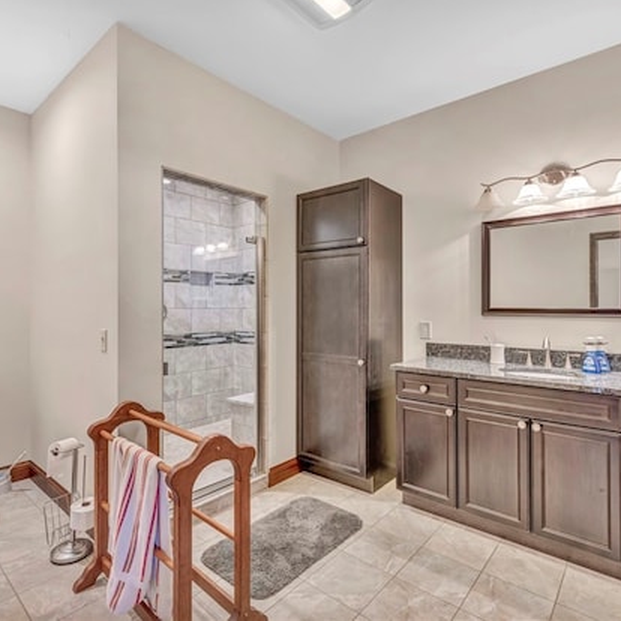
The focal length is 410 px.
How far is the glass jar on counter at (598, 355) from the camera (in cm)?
225.0
